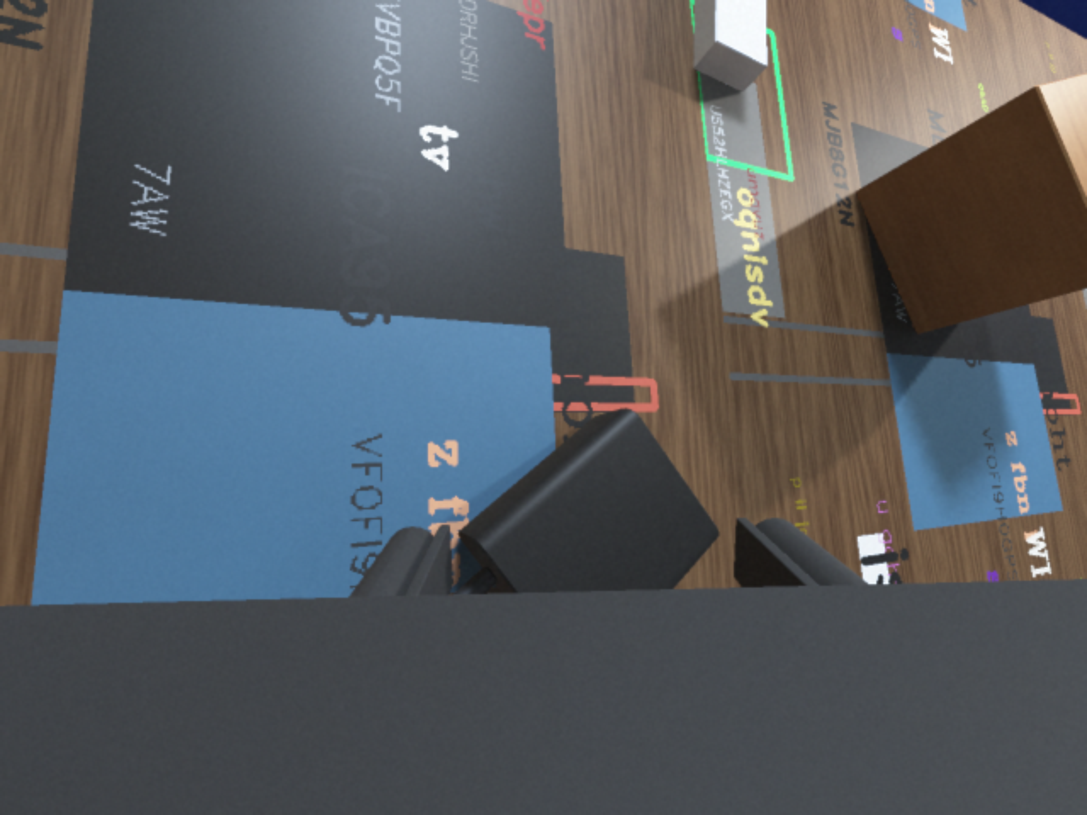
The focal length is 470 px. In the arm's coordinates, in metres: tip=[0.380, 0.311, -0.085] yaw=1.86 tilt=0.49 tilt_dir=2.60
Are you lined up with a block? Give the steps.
Block: pixel (989, 211)
Going straight down, the gripper lands at: (590, 549)
Gap right in the picture: about 0.144 m
Gap up in the picture: about 0.098 m
Picture right, in the arm's axes = (cos(yaw), sin(yaw)) = (cos(1.86), sin(1.86)) = (-0.285, 0.958)
Picture up, in the arm's axes = (-sin(yaw), cos(yaw)) = (-0.958, -0.285)
Move = gap right * picture right + gap up * picture up = 0.144 * (-0.285, 0.958) + 0.098 * (-0.958, -0.285) = (-0.135, 0.110) m
Goal = tip + move = (0.380, 0.311) + (-0.135, 0.110) = (0.245, 0.421) m
Distance to move = sqrt((-0.135)^2 + 0.110^2) = 0.174 m
Lined up (within 0.02 m)? 0.174 >= 0.02, so no
